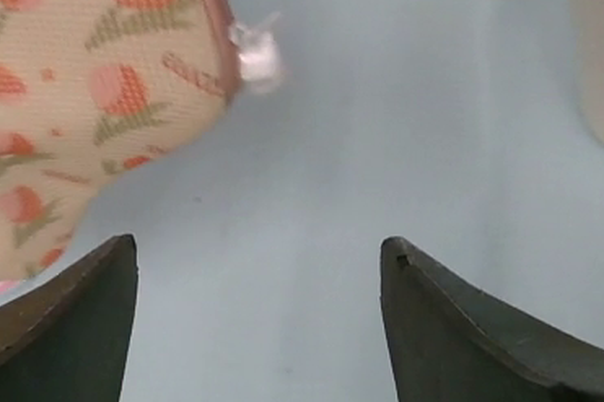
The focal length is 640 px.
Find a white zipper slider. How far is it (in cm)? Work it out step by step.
Location: (256, 41)
Opposite edges: (254, 26), (260, 93)
Apparent size = sqrt((260 - 254)**2 + (93 - 26)**2) = 67 px
Real size ~ 2.6 cm
Distance = focal length * real size / apparent size = 640 * 2.6 / 67 = 24.8 cm
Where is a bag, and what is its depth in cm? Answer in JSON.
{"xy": [13, 36], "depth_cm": 22.9}
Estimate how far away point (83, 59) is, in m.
0.232
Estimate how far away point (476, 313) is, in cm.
9.5
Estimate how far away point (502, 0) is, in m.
0.422
